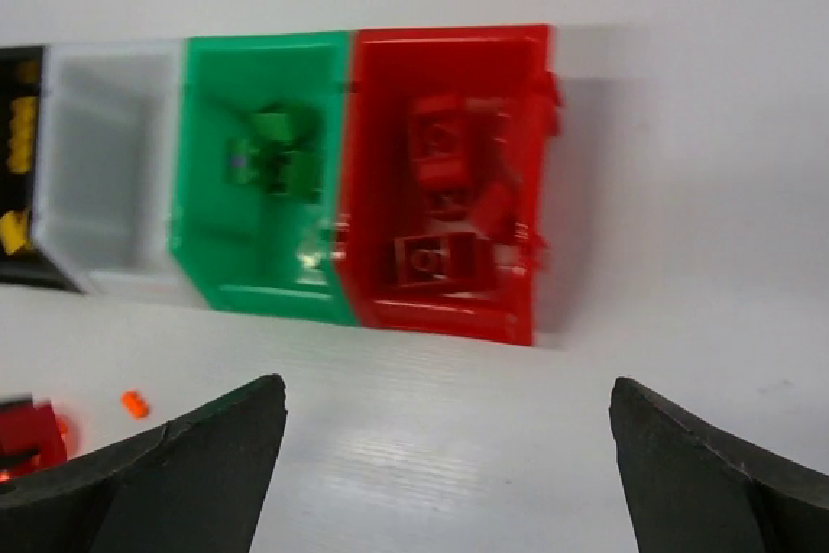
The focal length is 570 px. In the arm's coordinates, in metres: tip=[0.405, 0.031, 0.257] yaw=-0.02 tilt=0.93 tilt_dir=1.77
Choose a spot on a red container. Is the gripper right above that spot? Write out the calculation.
Red container: pixel (494, 67)
Spot straight below the gripper: (560, 354)
Error right in the image ~ -0.031 m
Error up in the image ~ 0.171 m
Image right, in the arm's axes = (cos(yaw), sin(yaw)) = (cos(-0.02), sin(-0.02)) = (1.000, -0.020)
Image up, in the arm's axes = (-sin(yaw), cos(yaw)) = (0.020, 1.000)
Move = error right * image right + error up * image up = -0.031 * (1.000, -0.020) + 0.171 * (0.020, 1.000) = (-0.028, 0.172) m
Target = tip + move = (0.405, 0.031) + (-0.028, 0.172) = (0.377, 0.203) m
Length of the move = sqrt((-0.028)**2 + 0.172**2) = 0.174 m
Lined up (within 0.02 m)? 0.174 >= 0.02, so no
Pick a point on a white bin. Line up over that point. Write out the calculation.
White bin: pixel (112, 96)
Spot straight below the gripper: (560, 354)
Error right in the image ~ -0.332 m
Error up in the image ~ 0.193 m
Image right, in the arm's axes = (cos(yaw), sin(yaw)) = (cos(-0.02), sin(-0.02)) = (1.000, -0.020)
Image up, in the arm's axes = (-sin(yaw), cos(yaw)) = (0.020, 1.000)
Move = error right * image right + error up * image up = -0.332 * (1.000, -0.020) + 0.193 * (0.020, 1.000) = (-0.328, 0.200) m
Target = tip + move = (0.405, 0.031) + (-0.328, 0.200) = (0.077, 0.231) m
Length of the move = sqrt((-0.328)**2 + 0.200**2) = 0.384 m
Lined up to begin with (within 0.02 m)? 0.384 >= 0.02, so no
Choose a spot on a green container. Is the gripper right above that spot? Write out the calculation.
Green container: pixel (249, 241)
Spot straight below the gripper: (560, 354)
Error right in the image ~ -0.222 m
Error up in the image ~ 0.081 m
Image right, in the arm's axes = (cos(yaw), sin(yaw)) = (cos(-0.02), sin(-0.02)) = (1.000, -0.020)
Image up, in the arm's axes = (-sin(yaw), cos(yaw)) = (0.020, 1.000)
Move = error right * image right + error up * image up = -0.222 * (1.000, -0.020) + 0.081 * (0.020, 1.000) = (-0.220, 0.085) m
Target = tip + move = (0.405, 0.031) + (-0.220, 0.085) = (0.185, 0.116) m
Length of the move = sqrt((-0.220)**2 + 0.085**2) = 0.236 m
Lined up (within 0.02 m)? 0.236 >= 0.02, so no
